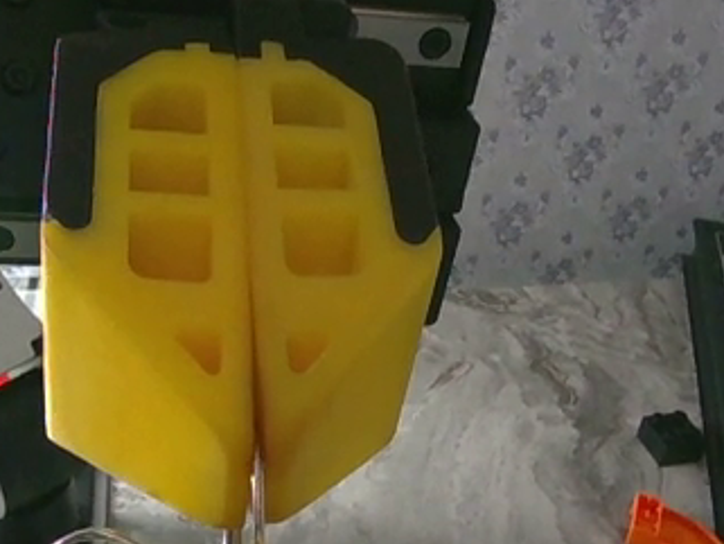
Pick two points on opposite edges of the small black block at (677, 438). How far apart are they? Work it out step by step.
Real size ≈ 4.1 cm
Edges: (642, 442), (702, 436)
Size in pixels = √((702 − 642)² + (442 − 436)²) = 60 px
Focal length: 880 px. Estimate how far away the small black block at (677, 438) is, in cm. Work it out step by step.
Depth = focal length × real size / size in pixels = 880 × 4.1 / 60 = 60.1 cm
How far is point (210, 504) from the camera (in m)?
0.100
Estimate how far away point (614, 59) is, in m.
0.748
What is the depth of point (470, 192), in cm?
80.5
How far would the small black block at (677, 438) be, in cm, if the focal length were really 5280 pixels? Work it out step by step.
Depth = focal length × real size / size in pixels = 5280 × 4.1 / 60 = 360.8 cm
